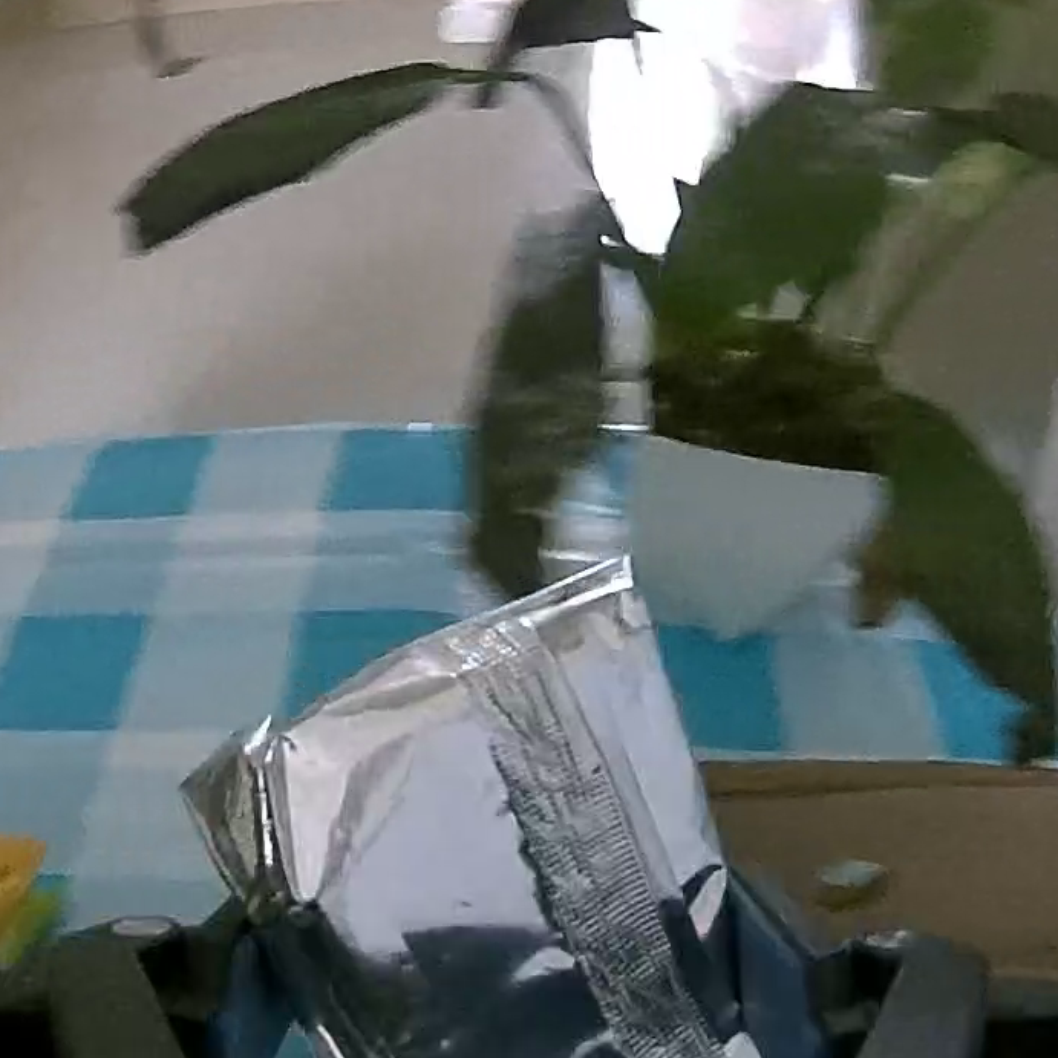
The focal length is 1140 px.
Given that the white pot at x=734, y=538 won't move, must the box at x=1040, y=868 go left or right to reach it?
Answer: left
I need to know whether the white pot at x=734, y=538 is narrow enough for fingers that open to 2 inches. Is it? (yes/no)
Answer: no
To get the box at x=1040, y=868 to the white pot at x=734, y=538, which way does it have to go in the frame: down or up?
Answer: up
